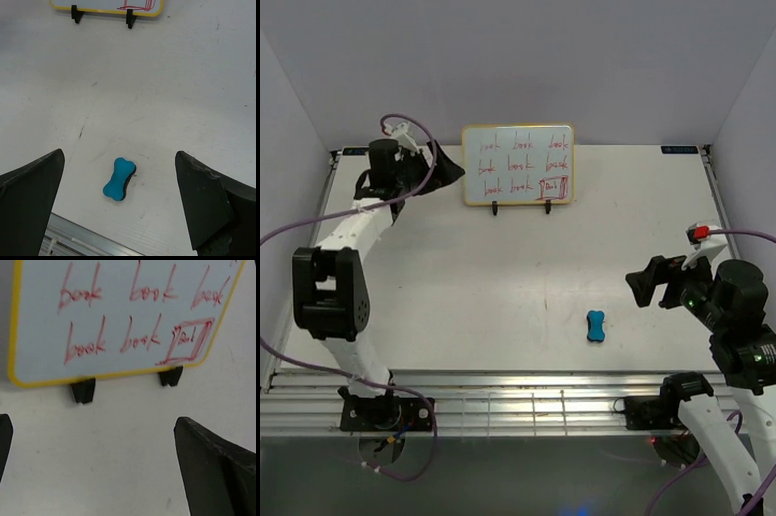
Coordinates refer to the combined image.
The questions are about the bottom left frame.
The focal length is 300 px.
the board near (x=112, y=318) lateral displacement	right 1.4 cm
